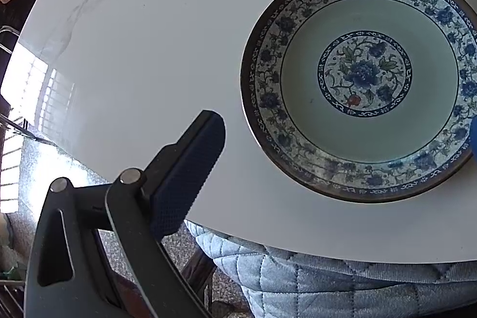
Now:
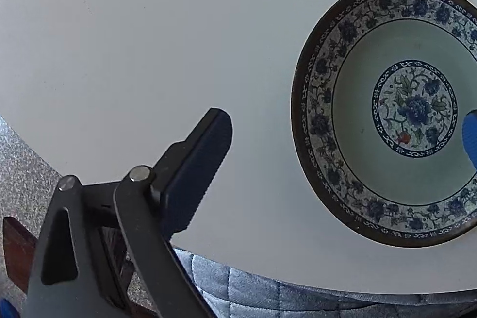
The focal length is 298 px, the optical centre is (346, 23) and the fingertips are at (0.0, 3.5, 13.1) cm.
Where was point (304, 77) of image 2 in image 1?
[250, 65]
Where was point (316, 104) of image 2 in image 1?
[264, 85]
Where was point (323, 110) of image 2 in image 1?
[272, 89]
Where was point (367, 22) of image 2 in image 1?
[302, 12]
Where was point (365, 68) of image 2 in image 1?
[307, 49]
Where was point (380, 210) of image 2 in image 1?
[334, 168]
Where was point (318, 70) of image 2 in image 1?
[263, 59]
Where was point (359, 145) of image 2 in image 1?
[309, 113]
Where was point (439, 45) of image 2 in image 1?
[380, 12]
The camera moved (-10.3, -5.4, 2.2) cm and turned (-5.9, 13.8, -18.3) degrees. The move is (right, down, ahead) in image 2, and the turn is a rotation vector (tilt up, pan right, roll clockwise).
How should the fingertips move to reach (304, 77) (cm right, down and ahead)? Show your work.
Match in image 1: (250, 65)
Lens distortion: small
With the camera's turn undone = (250, 65) rotated by (5.9, -13.8, 18.3) degrees = (159, -11)
Shift in x = 159 - 304 = -145 px
Pixels from centre = 159 - 346 = -187 px
Depth = (focal length · move right - pixels from centre · move ahead) / shift = (298 · (-10.3) - (-187) · 2.2) / (-145) = (-3069.4 - (-411.4)) / (-145) = -2658 / (-145) = 18.3 cm
Right of the camera = (x - centre x) · depth / focal length = (304 - 346) · 18.3 / 298 = -2.6 cm
Down from the camera = (y - centre y) · depth / focal length = (77 - 23) · 18.3 / 298 = 3.3 cm
Offset = (right, down, depth) - fingertips = (-2.6, 3.3, 18.3) - (0.0, 3.5, 13.1) = (-2.6, -0.2, 5.2) cm
If I closed now, would that point be between the fingertips? no
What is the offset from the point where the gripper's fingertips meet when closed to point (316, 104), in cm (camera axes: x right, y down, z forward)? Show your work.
Match in image 1: (264, 85)
Lens distortion: small
With the camera's turn undone = (264, 85) rotated by (5.9, -13.8, 18.3) degrees = (170, 15)
Shift in x = 170 - 316 = -146 px
Pixels from centre = 170 - 346 = -176 px
Depth = (focal length · move right - pixels from centre · move ahead) / shift = (298 · (-10.3) - (-176) · 2.2) / (-146) = (-3069.4 - (-387.2)) / (-146) = -2682.2 / (-146) = 18.4 cm
Right of the camera ≈ -1.9 cm
Down from the camera ≈ 5.2 cm
Offset = (right, down, depth) - fingertips = (-1.9, 5.2, 18.4) - (0.0, 3.5, 13.1) = (-1.9, 1.7, 5.3) cm
If I closed now, would that point be between the fingertips? no
